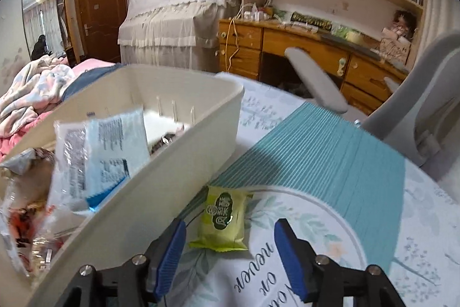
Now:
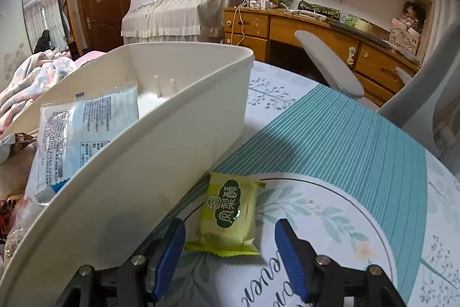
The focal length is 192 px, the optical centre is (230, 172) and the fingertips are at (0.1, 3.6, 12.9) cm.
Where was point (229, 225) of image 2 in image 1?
[223, 228]
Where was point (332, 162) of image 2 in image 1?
[311, 174]
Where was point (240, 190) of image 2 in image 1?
[232, 200]
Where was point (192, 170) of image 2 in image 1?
[194, 186]
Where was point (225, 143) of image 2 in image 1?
[221, 162]
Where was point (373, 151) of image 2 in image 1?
[350, 164]
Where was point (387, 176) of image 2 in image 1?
[363, 186]
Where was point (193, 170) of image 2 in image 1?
[195, 185]
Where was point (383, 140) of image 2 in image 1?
[362, 153]
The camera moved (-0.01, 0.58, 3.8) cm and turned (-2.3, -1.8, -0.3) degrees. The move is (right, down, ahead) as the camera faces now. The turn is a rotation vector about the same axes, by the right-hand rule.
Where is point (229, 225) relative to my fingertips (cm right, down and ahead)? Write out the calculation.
Match in image 1: (223, 228)
Lens distortion: small
Without the rotation = (223, 228) rotated by (2.3, 1.8, 0.3) degrees = (229, 220)
Parallax in y = 220 − 225 = -5 px, too small to triangulate
Estimated depth ≈ 12.6 cm
Right of the camera = (x − centre x) × depth ÷ focal length = (229 − 230) × 12.6 ÷ 192 = -0.1 cm
Down from the camera = (y − centre y) × depth ÷ focal length = (225 − 172) × 12.6 ÷ 192 = 3.5 cm
Offset = (right, down, depth) − fingertips = (-0.1, 3.5, 12.6) − (0.1, 3.6, 12.9) = (-0.2, -0.1, -0.3) cm
Between the fingers? yes
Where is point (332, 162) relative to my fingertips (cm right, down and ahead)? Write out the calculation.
Match in image 1: (311, 174)
Lens distortion: too large to triangulate
Estimated depth ≈ 17.9 cm
Right of the camera ≈ 10.6 cm
Down from the camera ≈ -1.0 cm
Offset = (right, down, depth) − fingertips = (10.6, -1.0, 17.9) − (0.1, 3.6, 12.9) = (10.5, -4.6, 5.0) cm
Between the fingers? no
